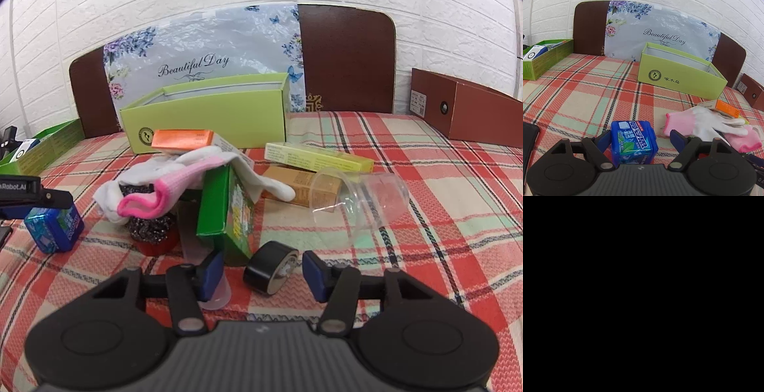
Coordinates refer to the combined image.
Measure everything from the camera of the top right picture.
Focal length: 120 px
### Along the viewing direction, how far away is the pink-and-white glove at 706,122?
175 millimetres

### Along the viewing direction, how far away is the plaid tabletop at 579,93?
257 millimetres

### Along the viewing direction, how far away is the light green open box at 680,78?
321 millimetres

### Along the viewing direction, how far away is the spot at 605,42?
440 millimetres

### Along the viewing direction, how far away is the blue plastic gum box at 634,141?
137 millimetres

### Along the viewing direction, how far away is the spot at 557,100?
221 millimetres

